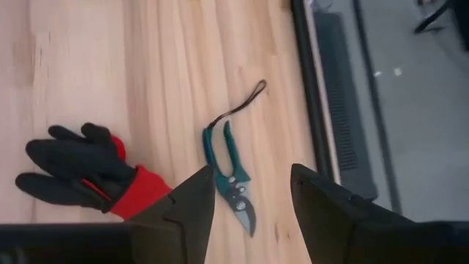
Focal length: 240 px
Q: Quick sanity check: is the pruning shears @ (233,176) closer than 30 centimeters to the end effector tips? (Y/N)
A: Y
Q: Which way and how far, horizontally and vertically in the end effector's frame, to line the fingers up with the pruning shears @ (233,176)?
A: left: 0.9 centimeters, down: 12.2 centimeters
